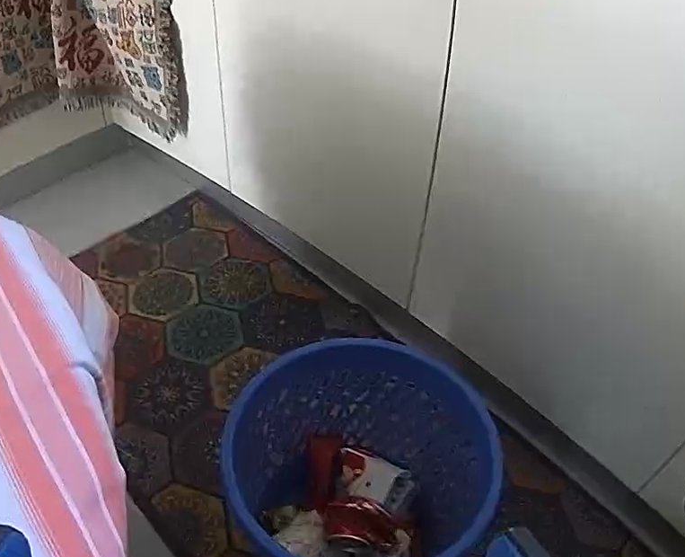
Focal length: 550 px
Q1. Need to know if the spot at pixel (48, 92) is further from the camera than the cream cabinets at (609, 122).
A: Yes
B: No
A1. A

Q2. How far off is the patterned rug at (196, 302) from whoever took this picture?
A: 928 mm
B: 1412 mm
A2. A

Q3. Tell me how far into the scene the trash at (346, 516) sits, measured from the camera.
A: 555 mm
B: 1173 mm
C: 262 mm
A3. A

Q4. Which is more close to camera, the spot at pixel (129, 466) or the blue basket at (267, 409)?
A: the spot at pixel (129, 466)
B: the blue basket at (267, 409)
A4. B

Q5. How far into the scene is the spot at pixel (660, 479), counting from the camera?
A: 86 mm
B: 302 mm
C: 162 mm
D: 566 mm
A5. D

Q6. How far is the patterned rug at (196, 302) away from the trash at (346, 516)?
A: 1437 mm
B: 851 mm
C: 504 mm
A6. C

